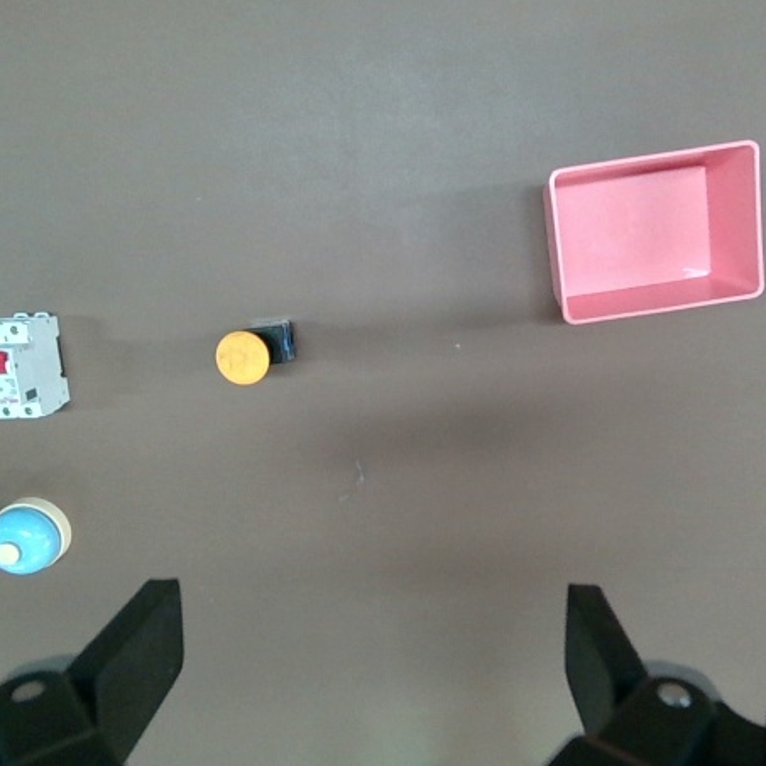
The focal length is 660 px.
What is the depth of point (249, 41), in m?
0.49
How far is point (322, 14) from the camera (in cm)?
48.7
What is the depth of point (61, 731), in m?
0.10
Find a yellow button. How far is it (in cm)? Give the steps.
Pixel: (240, 350)
Opposite edges: (217, 358), (269, 358)
Size in pixels = 269 − 217 = 52 px
Actual size ≈ 3.8 cm
Distance = focal length × actual size / size in pixels = 660 × 3.8 / 52 = 48.2 cm
